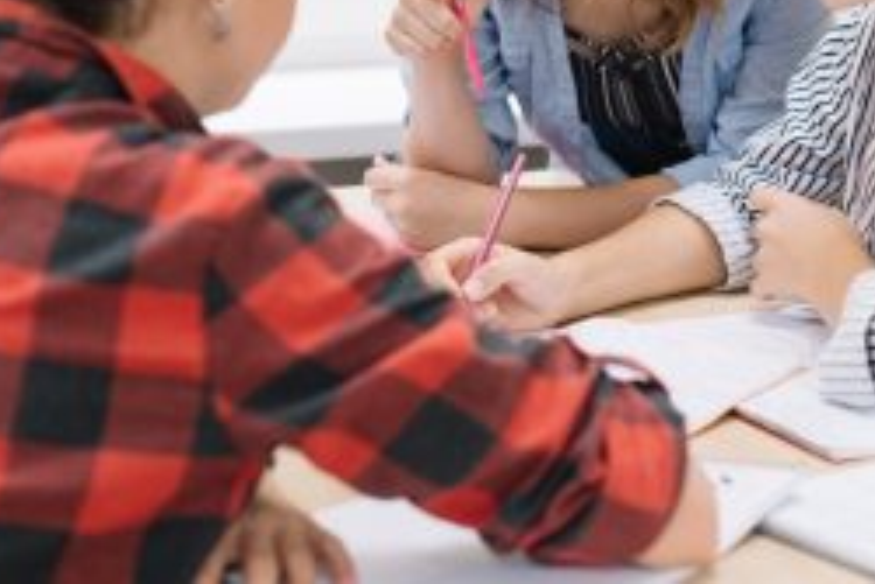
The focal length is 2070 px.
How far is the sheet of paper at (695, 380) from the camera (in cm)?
153.5
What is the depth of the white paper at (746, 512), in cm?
123.3
